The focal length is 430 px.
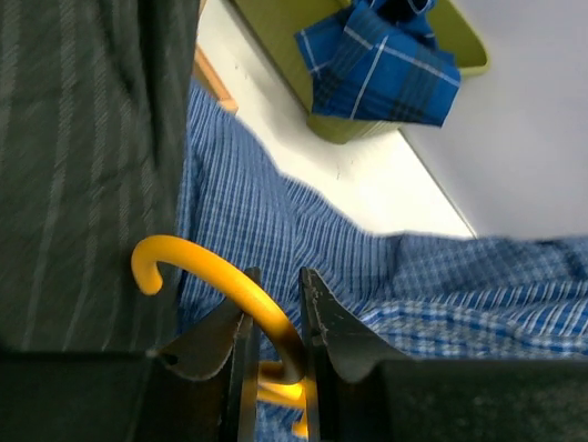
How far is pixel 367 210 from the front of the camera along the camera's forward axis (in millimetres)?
598

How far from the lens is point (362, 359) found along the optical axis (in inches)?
2.91

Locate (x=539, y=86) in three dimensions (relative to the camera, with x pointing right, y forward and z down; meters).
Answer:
(0.351, 0.618, -0.193)

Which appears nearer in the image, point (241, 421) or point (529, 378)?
point (529, 378)

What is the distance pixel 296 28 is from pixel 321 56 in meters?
0.080

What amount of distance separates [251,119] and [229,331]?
510mm

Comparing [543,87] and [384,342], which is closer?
[384,342]

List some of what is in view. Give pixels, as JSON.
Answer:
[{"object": "hanger", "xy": [200, 258]}]

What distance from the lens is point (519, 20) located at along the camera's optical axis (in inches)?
24.10

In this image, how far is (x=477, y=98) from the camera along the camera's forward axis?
68.6 centimetres

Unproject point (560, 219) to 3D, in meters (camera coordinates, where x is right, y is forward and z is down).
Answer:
(0.399, 0.644, -0.002)

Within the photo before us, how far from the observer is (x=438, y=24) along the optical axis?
686mm

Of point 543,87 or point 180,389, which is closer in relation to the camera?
point 180,389

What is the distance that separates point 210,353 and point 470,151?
0.722m

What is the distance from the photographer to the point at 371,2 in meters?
0.512

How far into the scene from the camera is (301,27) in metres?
0.555

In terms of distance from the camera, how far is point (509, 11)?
24.34 inches

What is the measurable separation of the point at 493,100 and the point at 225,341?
700 mm
